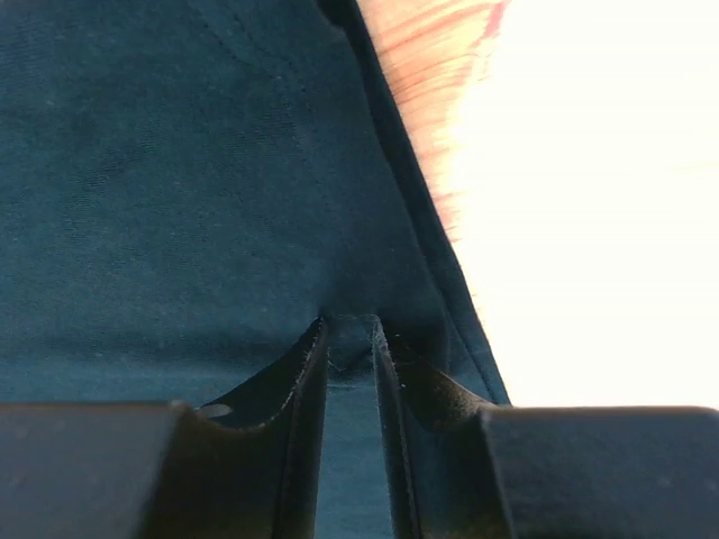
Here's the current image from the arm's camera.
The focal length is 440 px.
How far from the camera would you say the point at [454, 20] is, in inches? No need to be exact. 4 inches
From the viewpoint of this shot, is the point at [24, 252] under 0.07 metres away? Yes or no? no
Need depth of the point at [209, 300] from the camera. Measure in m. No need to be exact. 0.15 metres
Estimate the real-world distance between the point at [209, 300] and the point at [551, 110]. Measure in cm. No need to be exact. 12 centimetres
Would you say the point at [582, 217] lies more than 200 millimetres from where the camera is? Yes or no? no
